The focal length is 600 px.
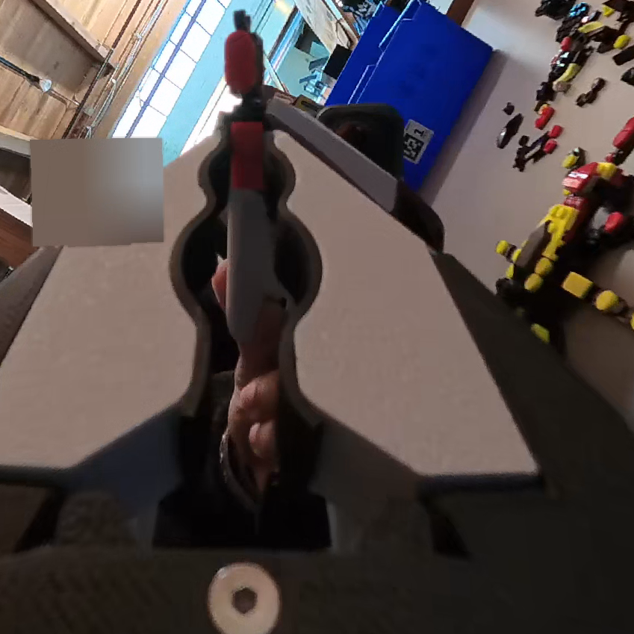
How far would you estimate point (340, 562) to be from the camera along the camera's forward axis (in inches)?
2.33

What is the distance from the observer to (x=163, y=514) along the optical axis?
0.298 m

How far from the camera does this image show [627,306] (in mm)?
232

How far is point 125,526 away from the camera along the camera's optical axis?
0.063 metres

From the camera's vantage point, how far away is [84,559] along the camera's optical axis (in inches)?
2.24

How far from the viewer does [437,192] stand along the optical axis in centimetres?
56.7

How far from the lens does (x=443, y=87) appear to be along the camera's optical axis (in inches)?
24.36

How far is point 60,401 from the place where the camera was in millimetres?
71

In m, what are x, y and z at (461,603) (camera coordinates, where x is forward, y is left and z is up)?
(0.058, -0.011, -0.022)

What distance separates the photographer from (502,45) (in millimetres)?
595
